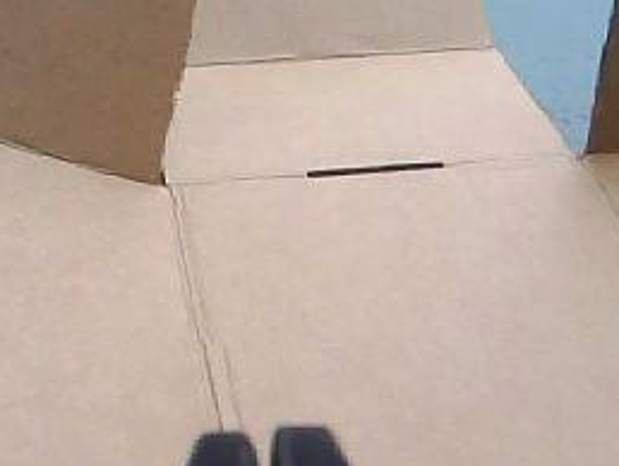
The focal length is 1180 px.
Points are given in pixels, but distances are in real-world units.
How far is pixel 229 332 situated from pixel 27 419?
8.4cm

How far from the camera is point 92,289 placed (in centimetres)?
43.1

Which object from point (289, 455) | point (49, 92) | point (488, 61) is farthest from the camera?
point (488, 61)

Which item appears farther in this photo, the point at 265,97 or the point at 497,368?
the point at 265,97

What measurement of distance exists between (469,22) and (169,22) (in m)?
0.200

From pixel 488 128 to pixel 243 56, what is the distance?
13.2cm

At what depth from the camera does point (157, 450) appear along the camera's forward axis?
373mm

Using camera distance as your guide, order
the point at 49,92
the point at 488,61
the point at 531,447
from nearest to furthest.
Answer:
the point at 531,447
the point at 49,92
the point at 488,61

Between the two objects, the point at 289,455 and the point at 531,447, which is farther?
the point at 531,447

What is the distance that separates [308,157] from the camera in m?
0.522

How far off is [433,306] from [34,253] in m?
0.150

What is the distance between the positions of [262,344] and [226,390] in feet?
0.084

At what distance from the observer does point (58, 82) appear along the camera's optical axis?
1.585ft

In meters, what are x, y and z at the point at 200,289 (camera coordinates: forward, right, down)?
(0.445, -0.041, 0.021)

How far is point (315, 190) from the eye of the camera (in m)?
0.502

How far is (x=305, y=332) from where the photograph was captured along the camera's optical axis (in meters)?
0.428

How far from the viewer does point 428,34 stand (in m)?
0.625

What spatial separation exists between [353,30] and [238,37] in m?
0.061

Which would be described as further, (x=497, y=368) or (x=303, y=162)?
(x=303, y=162)

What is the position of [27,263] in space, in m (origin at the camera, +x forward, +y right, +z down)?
(0.433, -0.104, 0.011)

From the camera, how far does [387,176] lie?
513 millimetres

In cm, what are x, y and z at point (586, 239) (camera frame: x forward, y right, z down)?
(48.2, 11.1, 0.2)

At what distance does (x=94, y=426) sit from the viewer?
0.376m
